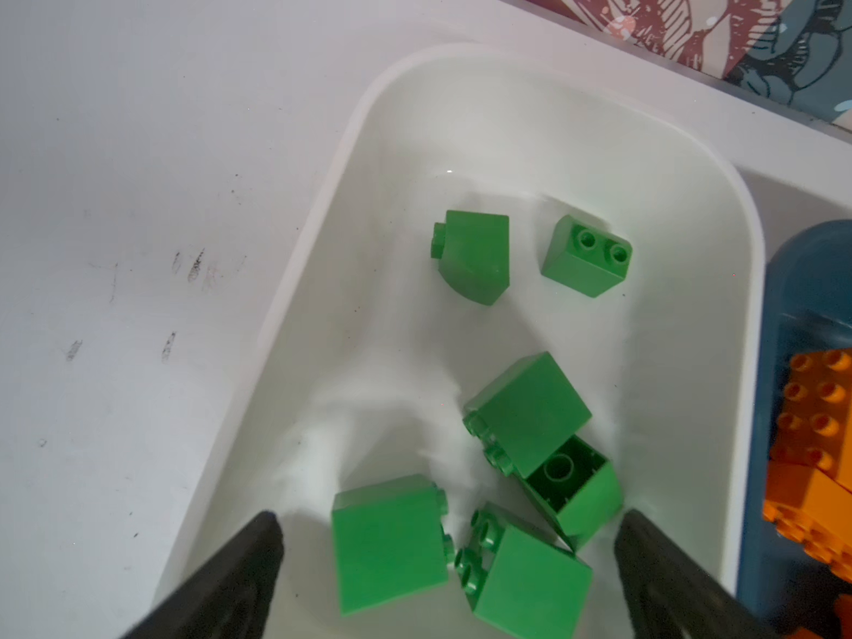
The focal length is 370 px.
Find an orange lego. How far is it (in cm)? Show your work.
Position in the image: (841, 381)
Edge pixels: (824, 472), (849, 348)
Span in the image = sqrt((849 - 824)**2 + (472 - 348)**2) = 126 px
Real span ~ 6.0 cm
Distance from the camera = focal length * real span / span in the image = 370 * 6.0 / 126 = 17.6 cm
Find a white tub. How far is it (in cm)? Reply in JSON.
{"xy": [471, 132], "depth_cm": 17.4}
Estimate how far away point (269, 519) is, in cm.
9.0
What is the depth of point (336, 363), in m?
0.171
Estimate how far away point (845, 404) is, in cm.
17.1
